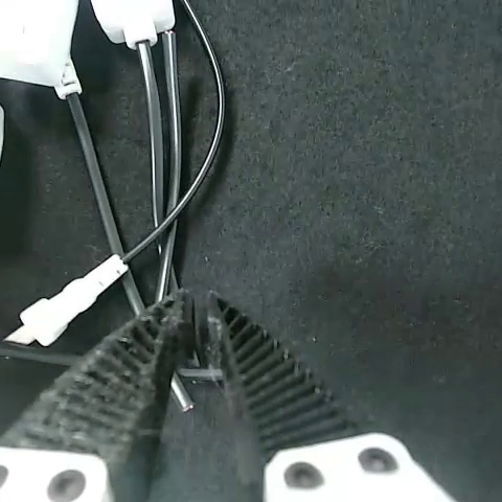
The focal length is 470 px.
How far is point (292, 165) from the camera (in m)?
0.18
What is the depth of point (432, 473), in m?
0.17
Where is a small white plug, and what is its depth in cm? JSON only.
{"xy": [68, 303], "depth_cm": 16.8}
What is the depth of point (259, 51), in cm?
18.8
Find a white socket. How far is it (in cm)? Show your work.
Location: (135, 16)
Endpoints: (100, 24), (174, 24)
Size in pixels = 174 - 100 = 74 px
Actual size ≈ 2.6 cm
Depth = focal length × actual size / size in pixels = 470 × 2.6 / 74 = 16.5 cm
